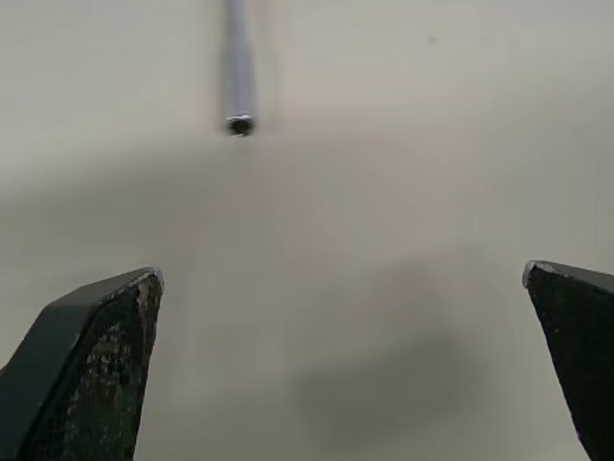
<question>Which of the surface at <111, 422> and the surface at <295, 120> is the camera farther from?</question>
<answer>the surface at <295, 120></answer>
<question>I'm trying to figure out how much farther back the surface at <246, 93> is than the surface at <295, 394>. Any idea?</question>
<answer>approximately 3.9 centimetres</answer>
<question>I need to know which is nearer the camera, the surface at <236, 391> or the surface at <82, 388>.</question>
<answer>the surface at <82, 388></answer>
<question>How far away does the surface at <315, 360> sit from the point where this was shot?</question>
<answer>approximately 12.4 centimetres</answer>
